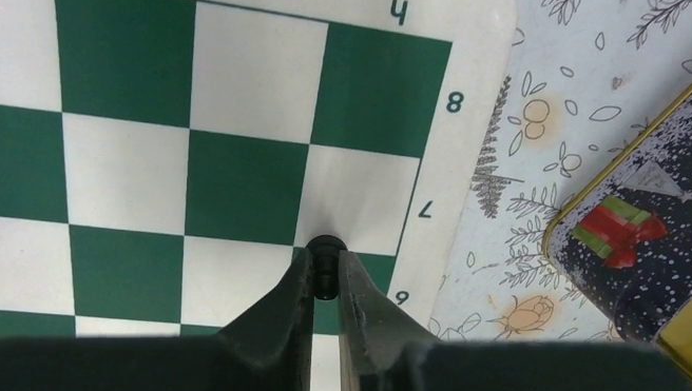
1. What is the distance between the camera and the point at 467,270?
The depth is 0.172 meters.
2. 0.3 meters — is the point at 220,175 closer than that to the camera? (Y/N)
Y
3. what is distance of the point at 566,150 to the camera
Somewhere near 0.159 meters.
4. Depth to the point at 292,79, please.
Estimated at 0.136 meters.
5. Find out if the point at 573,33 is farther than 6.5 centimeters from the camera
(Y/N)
Y
